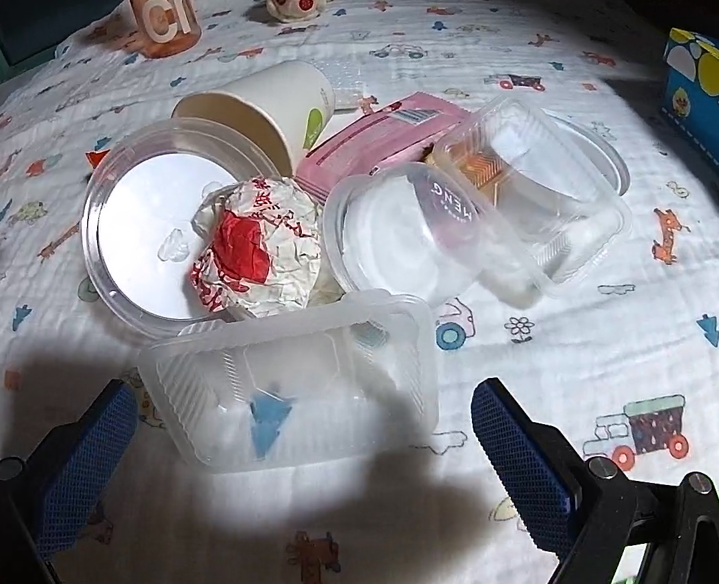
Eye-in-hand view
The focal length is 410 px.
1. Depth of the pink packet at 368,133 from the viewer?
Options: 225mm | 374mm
225mm
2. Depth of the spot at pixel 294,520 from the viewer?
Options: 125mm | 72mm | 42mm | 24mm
125mm
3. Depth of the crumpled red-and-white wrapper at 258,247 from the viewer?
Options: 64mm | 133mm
133mm
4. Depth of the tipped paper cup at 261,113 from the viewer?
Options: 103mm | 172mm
172mm
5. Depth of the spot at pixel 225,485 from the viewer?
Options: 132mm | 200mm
132mm
